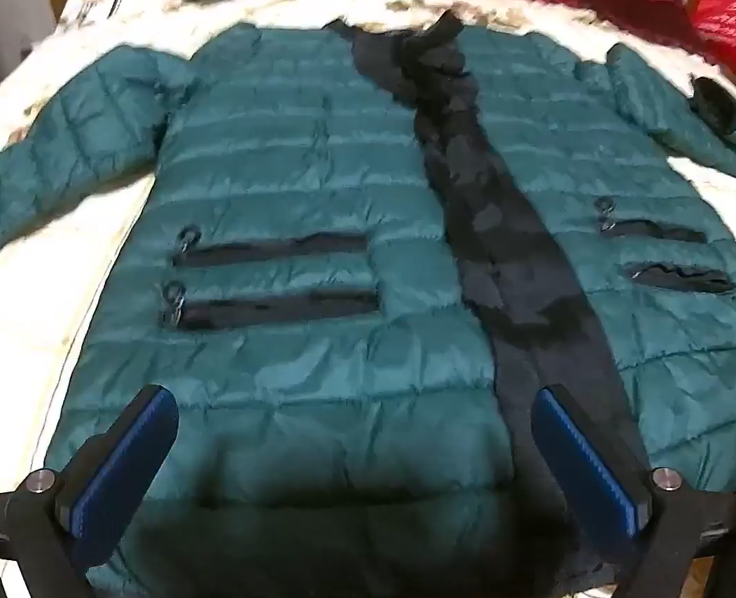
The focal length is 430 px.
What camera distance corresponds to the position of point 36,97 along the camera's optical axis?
0.41 metres

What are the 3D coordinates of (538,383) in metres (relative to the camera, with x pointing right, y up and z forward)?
(0.074, -0.037, 0.175)

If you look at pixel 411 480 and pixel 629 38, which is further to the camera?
pixel 629 38

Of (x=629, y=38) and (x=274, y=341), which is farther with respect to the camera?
(x=629, y=38)

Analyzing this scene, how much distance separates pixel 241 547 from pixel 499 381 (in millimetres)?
119

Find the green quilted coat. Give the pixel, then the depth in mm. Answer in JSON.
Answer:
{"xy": [299, 215], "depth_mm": 245}

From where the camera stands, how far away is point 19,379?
0.20 meters

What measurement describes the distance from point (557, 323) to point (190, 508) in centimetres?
18.4

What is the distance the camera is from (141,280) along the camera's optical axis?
21.6 centimetres

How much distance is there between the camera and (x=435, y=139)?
0.943 feet

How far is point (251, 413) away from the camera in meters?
0.17

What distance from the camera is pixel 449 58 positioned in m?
0.38

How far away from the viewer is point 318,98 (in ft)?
1.06

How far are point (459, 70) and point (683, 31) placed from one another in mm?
1006

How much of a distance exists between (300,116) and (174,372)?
21.8 cm

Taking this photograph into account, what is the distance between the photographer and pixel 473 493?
144mm

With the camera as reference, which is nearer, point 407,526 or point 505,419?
point 407,526

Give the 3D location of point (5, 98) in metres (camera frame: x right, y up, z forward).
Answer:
(-0.529, 0.279, 0.408)
